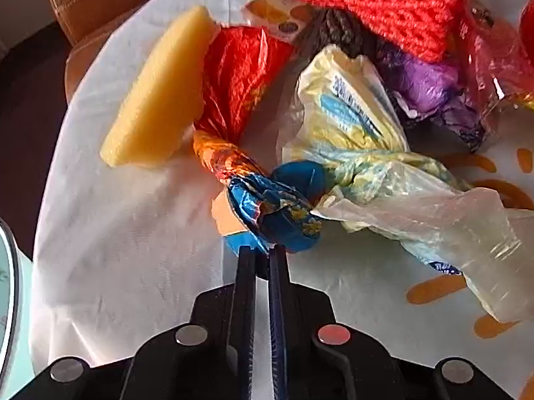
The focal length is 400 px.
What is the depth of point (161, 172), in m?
0.20
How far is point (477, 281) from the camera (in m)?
0.09
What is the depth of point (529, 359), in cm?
8.8
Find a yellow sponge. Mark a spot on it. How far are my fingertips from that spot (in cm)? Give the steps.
Where the fingertips would meet: pixel (259, 263), depth ≈ 13.1 cm
Yellow sponge: pixel (160, 106), depth ≈ 17.7 cm
Forward = object depth − fingertip depth = 17.7 − 13.1 = 4.6 cm
Right of the fingertips ≈ -4.5 cm
Down from the fingertips ≈ -5.9 cm
Straight-line distance = √(forward² + right² + down²) = √(4.6² + (-4.5)² + (-5.9)²) = 8.7 cm
